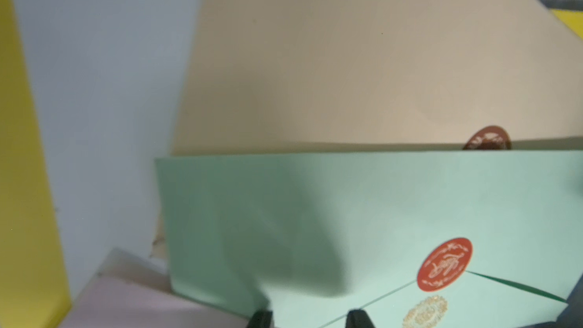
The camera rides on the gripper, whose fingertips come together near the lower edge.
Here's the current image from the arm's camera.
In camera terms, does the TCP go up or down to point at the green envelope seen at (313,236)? Up
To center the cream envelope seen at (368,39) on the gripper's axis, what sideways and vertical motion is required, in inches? Right 0.7 inches; up 3.3 inches
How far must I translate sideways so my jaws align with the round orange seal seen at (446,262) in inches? Right 2.5 inches
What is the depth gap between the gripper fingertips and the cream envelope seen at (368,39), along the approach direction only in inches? Approx. 1.1 inches
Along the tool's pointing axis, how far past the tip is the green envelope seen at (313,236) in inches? Approx. 0.6 inches
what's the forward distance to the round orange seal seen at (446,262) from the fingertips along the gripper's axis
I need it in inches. Approx. 1.2 inches
